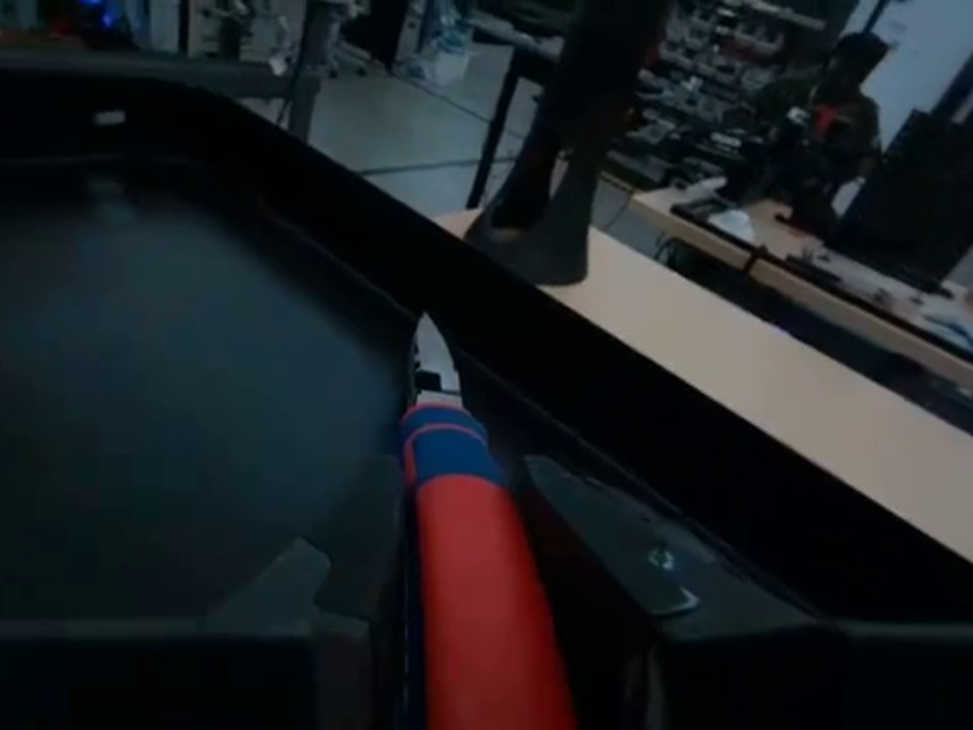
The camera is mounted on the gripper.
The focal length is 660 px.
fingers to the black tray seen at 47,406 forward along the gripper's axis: 0.07 m
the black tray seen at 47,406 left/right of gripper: left
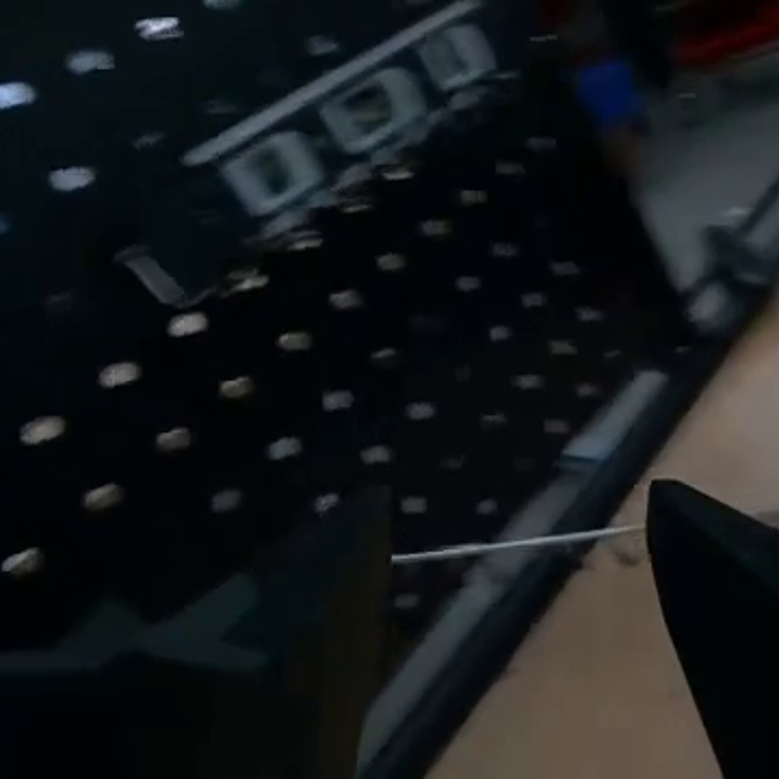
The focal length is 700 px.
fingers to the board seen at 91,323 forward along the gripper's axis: 0.15 m
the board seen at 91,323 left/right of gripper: left
